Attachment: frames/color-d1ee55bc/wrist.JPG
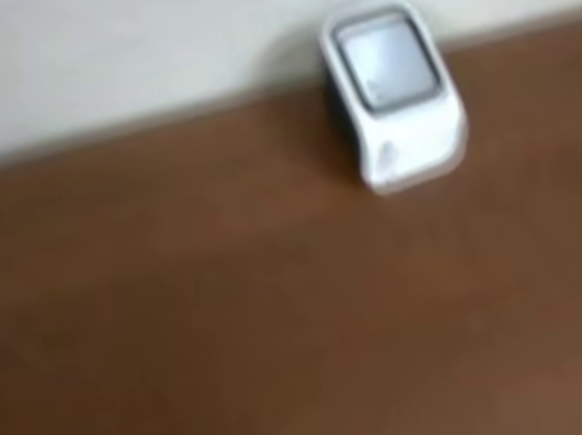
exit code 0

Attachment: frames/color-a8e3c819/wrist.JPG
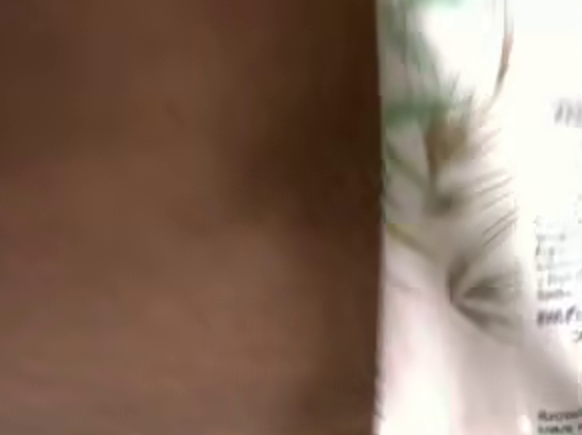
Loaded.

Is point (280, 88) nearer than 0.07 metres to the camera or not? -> no
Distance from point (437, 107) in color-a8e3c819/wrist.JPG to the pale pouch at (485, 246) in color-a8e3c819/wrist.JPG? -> about 0.024 metres
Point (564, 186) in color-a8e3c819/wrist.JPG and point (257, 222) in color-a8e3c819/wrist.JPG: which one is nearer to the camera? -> point (564, 186) in color-a8e3c819/wrist.JPG
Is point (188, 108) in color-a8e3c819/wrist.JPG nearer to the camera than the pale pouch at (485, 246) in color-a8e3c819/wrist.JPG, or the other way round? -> the pale pouch at (485, 246) in color-a8e3c819/wrist.JPG
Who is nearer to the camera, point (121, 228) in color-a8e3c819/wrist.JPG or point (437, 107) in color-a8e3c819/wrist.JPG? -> point (437, 107) in color-a8e3c819/wrist.JPG
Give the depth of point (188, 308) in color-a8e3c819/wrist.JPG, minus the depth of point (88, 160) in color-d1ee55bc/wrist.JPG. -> -0.426 metres
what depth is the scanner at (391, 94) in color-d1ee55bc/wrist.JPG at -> about 0.520 metres
